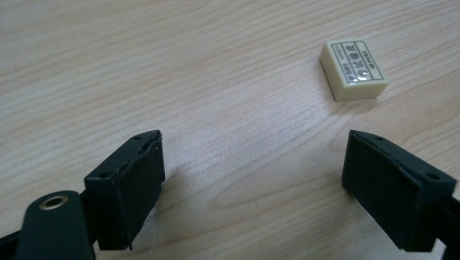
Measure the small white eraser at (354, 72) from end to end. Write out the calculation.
Real span: about 3.3 cm
Opposite edges: (342, 40), (364, 98)
Apparent span = sqrt((364 - 342)^2 + (98 - 40)^2) = 62 px
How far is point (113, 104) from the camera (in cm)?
12.7
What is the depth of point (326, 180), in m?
0.10
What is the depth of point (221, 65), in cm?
13.8
